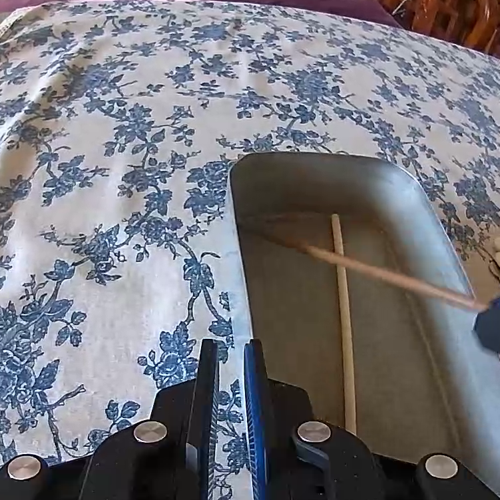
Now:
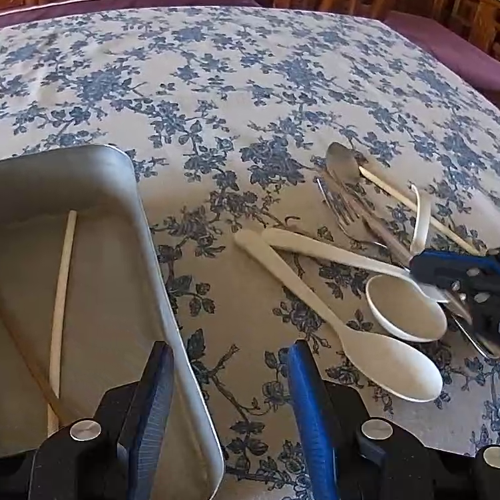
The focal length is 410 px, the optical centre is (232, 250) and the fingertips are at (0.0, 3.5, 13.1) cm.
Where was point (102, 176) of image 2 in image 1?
[374, 189]
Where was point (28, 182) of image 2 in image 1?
[303, 178]
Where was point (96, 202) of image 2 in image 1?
[354, 210]
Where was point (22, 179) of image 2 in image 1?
[307, 175]
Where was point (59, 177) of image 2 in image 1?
[332, 181]
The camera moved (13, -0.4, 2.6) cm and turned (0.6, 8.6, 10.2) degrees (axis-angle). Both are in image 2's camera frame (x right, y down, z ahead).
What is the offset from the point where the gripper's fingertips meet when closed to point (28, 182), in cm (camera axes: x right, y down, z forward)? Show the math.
In image 1: (303, 178)
Lens distortion: too large to triangulate
Depth ≈ 23.2 cm
Right of the camera ≈ -12.8 cm
Down from the camera ≈ -4.3 cm
From the fingertips = (right, down, depth) − fingertips = (-12.8, -4.3, 23.2) − (0.0, 3.5, 13.1) = (-12.8, -7.8, 10.1) cm
Between the fingers? no
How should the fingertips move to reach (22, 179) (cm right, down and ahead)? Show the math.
In image 1: (307, 175)
Lens distortion: too large to triangulate
Depth ≈ 22.9 cm
Right of the camera ≈ -13.1 cm
Down from the camera ≈ -4.4 cm
From the fingertips = (right, down, depth) − fingertips = (-13.1, -4.4, 22.9) − (0.0, 3.5, 13.1) = (-13.1, -7.9, 9.8) cm
Between the fingers? no
